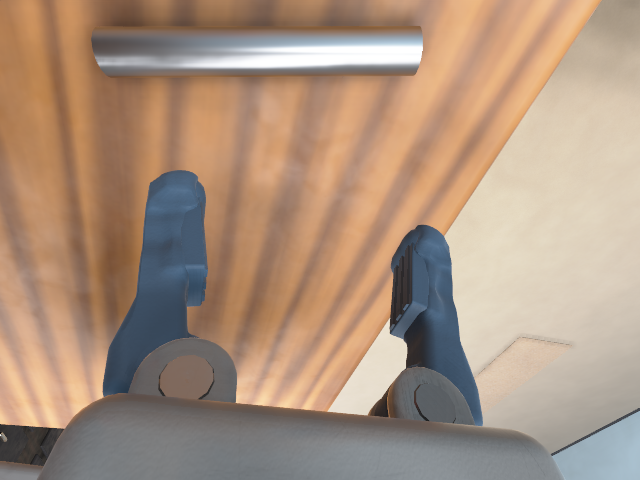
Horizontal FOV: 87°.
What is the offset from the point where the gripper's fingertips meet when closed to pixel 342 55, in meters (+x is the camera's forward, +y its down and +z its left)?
(0.065, -0.097, -0.017)

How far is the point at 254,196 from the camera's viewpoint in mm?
274

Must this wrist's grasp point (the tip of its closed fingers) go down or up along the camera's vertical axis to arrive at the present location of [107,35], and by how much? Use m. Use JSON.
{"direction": "up", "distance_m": 0.104}

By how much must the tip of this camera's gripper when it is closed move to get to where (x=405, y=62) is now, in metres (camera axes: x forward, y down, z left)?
(0.069, -0.095, -0.053)

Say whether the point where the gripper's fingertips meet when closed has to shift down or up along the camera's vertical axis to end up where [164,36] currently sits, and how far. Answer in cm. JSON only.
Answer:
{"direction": "up", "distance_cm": 10.4}

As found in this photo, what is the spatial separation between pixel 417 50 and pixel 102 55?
0.568ft

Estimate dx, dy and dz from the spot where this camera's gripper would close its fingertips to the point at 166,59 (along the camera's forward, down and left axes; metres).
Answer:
(0.063, -0.094, 0.080)

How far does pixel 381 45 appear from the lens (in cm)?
18.6

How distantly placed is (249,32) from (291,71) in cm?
2.9

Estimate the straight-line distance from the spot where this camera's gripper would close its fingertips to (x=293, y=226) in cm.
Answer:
17.3

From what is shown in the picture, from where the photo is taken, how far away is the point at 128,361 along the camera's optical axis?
0.203 ft

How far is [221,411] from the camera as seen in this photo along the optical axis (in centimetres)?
4.5

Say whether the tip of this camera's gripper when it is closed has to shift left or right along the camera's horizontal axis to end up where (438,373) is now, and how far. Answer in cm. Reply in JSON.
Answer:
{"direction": "right", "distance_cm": 3.2}

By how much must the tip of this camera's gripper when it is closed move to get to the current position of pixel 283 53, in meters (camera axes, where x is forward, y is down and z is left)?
(0.063, -0.097, 0.015)

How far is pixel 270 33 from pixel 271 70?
0.02 m

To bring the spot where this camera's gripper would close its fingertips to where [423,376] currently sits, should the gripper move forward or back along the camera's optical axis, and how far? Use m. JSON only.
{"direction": "back", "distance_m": 0.047}

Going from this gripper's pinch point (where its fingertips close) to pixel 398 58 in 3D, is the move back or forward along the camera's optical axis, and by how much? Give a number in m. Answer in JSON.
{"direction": "forward", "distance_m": 0.067}

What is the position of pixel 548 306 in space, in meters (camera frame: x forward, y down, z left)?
(1.636, 0.323, -1.110)

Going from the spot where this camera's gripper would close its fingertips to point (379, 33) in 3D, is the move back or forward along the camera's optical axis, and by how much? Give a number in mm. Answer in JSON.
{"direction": "forward", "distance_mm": 63}

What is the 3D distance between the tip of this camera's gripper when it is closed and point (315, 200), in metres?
0.16
